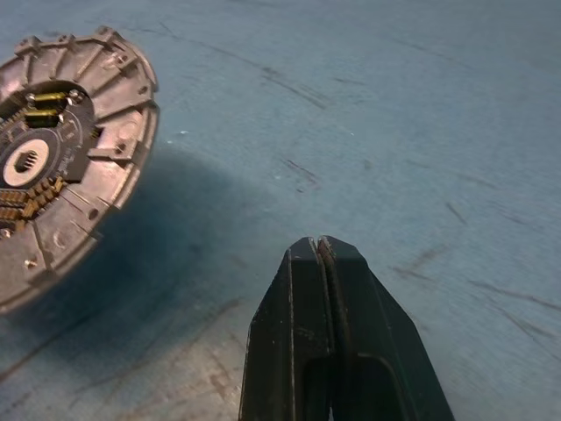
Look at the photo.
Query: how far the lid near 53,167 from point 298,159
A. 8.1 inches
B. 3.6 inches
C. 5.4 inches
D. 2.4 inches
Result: B
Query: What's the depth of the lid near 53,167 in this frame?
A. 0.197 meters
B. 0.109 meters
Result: B
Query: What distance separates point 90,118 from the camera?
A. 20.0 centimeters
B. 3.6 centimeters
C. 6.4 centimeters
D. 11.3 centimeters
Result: D
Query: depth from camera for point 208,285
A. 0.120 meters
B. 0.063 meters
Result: A
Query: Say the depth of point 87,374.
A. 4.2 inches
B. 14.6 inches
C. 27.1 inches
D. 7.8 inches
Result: A
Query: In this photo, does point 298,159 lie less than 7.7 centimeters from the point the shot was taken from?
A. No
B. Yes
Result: A
